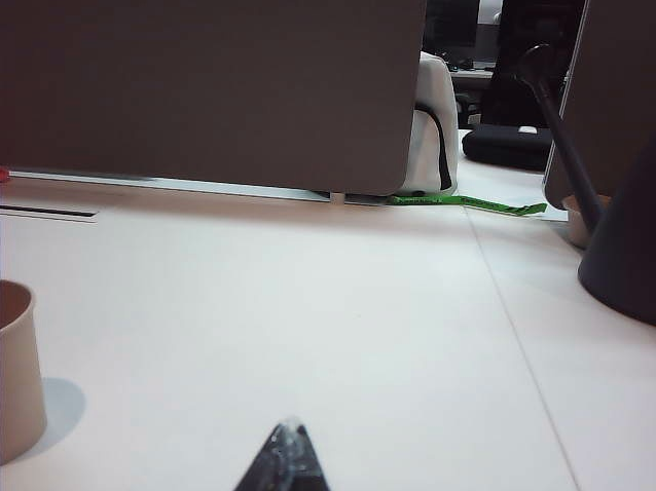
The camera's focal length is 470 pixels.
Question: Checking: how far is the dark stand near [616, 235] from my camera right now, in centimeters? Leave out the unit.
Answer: 48

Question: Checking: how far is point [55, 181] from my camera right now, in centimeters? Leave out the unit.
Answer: 76

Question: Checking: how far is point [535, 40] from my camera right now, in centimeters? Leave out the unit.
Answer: 299

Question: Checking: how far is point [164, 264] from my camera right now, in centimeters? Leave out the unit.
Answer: 52

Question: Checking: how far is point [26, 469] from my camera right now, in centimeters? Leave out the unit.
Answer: 28

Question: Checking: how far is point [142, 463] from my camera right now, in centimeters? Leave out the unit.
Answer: 29

